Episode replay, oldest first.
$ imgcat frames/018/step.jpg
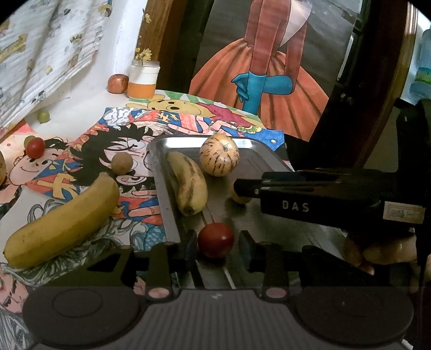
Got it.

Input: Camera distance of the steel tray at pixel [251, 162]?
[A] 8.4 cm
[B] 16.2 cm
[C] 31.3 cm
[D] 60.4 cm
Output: [C]
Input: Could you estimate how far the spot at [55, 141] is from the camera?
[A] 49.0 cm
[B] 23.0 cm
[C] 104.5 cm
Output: [B]
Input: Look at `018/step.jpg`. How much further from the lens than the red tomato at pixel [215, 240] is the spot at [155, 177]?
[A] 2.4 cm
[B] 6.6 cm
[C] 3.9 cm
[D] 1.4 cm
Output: [B]
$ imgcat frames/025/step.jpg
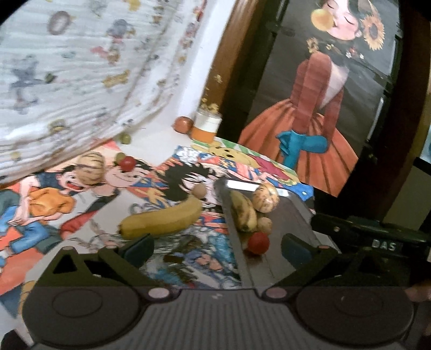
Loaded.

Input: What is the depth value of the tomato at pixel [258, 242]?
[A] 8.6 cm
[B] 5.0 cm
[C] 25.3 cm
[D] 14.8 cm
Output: [C]
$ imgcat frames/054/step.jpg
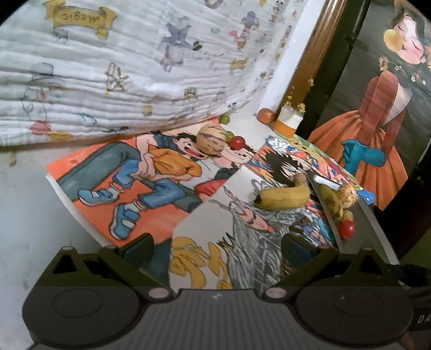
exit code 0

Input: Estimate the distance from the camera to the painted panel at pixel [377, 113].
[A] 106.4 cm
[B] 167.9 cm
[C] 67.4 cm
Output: [C]
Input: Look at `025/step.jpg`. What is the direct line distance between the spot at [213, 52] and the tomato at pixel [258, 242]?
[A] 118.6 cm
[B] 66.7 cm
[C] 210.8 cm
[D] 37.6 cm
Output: [B]
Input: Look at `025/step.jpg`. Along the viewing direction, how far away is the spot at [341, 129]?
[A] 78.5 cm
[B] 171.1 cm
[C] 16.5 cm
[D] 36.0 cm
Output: [A]
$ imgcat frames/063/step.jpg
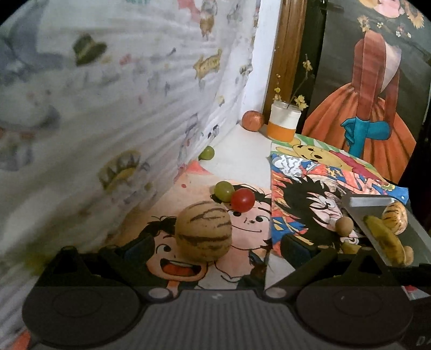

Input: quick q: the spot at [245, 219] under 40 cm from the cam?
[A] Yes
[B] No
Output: [A]
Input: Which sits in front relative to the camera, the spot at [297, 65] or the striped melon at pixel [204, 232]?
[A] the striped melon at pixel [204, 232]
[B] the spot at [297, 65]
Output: [A]
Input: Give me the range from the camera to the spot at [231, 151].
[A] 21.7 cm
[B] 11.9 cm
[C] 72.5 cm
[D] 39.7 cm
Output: [D]
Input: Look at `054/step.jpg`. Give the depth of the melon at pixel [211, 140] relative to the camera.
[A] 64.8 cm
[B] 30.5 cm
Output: [B]
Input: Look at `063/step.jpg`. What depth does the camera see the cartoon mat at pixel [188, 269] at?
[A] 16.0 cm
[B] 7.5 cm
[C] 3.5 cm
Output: [A]
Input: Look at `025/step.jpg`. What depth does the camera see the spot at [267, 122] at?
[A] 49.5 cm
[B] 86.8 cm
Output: [B]
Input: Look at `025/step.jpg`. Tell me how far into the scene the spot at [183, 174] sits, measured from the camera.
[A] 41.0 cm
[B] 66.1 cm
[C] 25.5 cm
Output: [A]
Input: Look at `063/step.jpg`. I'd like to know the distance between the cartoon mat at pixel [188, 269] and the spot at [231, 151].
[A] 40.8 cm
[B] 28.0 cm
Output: [B]
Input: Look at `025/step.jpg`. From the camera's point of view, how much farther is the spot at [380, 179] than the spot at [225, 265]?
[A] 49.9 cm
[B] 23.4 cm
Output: [A]
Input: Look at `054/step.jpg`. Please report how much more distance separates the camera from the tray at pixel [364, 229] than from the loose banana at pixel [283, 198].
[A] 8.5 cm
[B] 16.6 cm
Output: [A]
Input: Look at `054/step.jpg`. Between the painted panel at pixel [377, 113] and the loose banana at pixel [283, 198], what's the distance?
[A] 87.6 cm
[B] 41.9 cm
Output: [A]
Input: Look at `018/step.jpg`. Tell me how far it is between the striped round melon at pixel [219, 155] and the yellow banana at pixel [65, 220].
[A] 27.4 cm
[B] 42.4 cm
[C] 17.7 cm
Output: [C]
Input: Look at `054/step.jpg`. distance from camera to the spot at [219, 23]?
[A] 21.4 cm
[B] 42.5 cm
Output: [A]
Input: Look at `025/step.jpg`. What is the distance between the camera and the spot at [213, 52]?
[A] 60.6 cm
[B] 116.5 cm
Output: [A]
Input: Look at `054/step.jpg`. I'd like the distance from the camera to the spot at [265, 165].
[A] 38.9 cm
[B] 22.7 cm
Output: [A]
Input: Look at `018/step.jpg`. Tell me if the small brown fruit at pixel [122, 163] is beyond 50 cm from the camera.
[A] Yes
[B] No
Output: [B]
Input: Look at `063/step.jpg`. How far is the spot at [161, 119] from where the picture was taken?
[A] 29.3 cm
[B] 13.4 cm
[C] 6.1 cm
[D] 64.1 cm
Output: [B]
